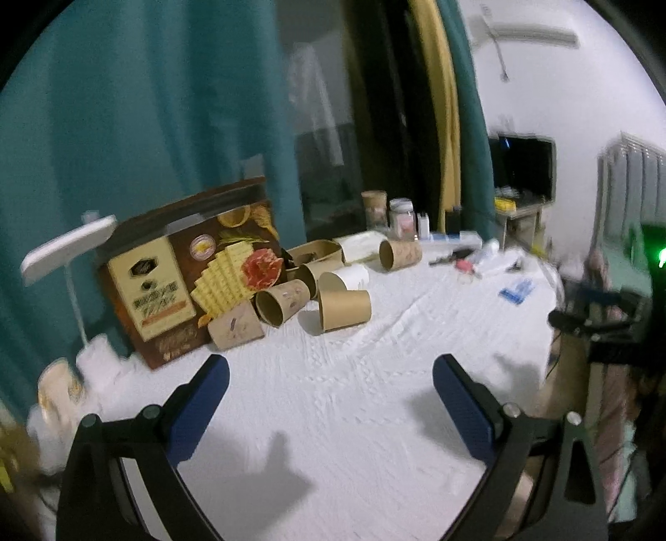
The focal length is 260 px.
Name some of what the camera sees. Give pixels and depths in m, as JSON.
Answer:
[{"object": "brown snack box", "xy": [187, 275], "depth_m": 0.381}, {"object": "printed cup", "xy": [283, 302], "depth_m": 0.437}]

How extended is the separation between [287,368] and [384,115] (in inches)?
47.53

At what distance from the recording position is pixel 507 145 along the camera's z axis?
1.315 meters

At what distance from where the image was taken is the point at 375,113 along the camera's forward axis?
1.060 metres

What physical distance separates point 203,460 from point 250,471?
66 millimetres

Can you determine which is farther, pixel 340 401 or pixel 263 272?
pixel 263 272

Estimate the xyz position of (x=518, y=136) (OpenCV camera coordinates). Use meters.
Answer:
(1.344, -1.047, 1.212)

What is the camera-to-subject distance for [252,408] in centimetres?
30.1

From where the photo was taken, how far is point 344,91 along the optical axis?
1.105m

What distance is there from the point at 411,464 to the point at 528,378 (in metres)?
0.202

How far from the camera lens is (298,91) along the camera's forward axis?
4.086 ft

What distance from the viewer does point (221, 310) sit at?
0.439m

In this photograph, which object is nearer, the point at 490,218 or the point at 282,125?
the point at 282,125

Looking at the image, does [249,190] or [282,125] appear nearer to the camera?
[249,190]

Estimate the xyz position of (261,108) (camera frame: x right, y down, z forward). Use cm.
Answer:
(-14.3, -36.5, 42.8)

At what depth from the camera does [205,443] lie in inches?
9.82

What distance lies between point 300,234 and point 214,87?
0.423m

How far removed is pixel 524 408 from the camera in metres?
0.220
